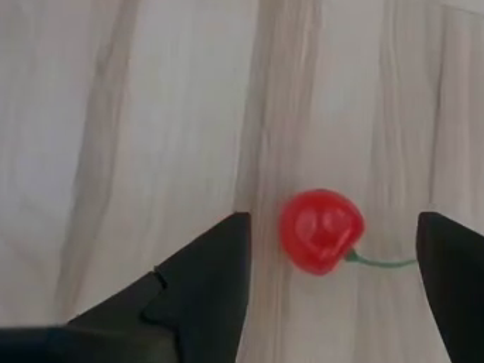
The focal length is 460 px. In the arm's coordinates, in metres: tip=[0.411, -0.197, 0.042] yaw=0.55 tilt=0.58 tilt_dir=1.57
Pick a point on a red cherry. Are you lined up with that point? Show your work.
Red cherry: at (319, 233)
Going straight down, the gripper lands at: (300, 233)
Gap right in the image ≈ 0.005 m
Gap up in the image ≈ 0.000 m
Image right, in the arm's axes = (cos(yaw), sin(yaw)) = (cos(0.55), sin(0.55)) = (0.853, 0.523)
Image up, in the arm's axes = (-sin(yaw), cos(yaw)) = (-0.523, 0.853)
Move = gap right × image right + gap up × image up = 0.005 × (0.853, 0.523) + 0.000 × (-0.523, 0.853) = (0.004, 0.003) m
Target = tip + move = (0.411, -0.197) + (0.004, 0.003) = (0.415, -0.194) m
Distance to move = √(0.004² + 0.003²) = 0.005 m
Lined up (within 0.02 m)? 0.005 < 0.02, so yes
